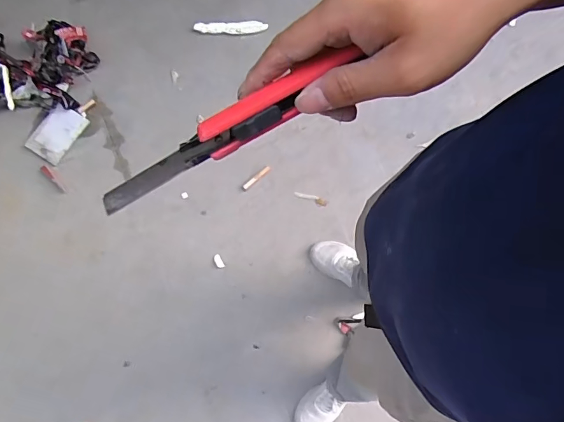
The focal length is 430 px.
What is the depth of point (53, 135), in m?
1.448
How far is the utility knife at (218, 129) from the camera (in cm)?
27.5
